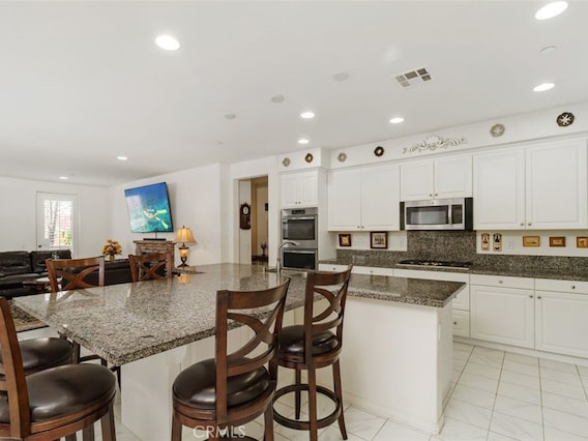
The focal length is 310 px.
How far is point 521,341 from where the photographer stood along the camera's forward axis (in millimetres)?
3251

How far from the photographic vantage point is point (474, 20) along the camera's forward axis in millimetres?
1825

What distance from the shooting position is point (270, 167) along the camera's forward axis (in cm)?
517

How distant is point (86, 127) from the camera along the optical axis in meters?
3.67

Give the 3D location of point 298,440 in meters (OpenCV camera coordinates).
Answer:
(0.03, 1.37, 1.94)

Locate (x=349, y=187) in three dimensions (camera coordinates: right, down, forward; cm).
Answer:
(83, -49, 466)

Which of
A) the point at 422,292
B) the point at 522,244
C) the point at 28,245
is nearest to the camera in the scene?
the point at 422,292

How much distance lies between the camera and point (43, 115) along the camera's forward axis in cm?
324

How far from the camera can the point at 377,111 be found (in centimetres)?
322

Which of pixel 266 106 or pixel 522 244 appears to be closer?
pixel 266 106

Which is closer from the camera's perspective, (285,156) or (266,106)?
(266,106)

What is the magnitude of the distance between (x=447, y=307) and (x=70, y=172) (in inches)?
287

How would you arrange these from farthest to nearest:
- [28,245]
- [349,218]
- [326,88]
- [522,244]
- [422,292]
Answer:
[28,245]
[349,218]
[522,244]
[326,88]
[422,292]

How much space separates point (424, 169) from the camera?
400 cm

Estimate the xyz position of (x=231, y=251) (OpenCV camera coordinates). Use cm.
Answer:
(-115, 56, 566)

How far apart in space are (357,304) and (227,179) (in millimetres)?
4045

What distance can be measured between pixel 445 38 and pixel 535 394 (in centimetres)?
276

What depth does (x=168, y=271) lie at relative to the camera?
2.86 m

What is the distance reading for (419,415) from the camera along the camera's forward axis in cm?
205

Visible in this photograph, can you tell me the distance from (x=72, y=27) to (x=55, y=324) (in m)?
1.71

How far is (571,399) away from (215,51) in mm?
3702

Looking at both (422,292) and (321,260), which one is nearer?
(422,292)

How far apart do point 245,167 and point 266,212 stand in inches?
85.8
